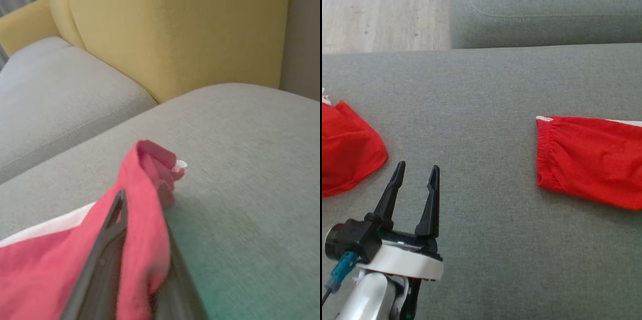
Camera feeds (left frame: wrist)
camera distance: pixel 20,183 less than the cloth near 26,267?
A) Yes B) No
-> B
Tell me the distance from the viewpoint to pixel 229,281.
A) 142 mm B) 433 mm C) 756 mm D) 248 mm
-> A
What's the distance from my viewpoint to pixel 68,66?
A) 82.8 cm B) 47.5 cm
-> A
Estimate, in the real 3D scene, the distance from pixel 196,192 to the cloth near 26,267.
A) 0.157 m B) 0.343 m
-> A
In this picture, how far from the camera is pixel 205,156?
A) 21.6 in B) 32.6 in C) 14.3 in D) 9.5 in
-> D
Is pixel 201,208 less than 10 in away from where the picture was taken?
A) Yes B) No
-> A
